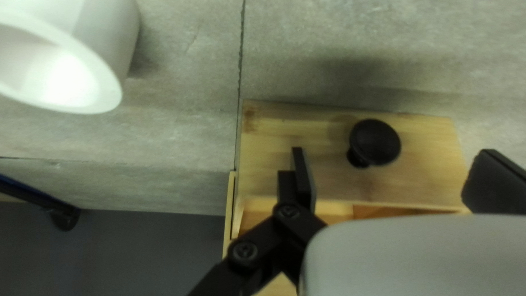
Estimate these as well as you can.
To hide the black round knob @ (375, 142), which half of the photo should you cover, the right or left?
right
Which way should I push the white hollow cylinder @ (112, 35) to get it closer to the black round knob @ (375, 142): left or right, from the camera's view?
right
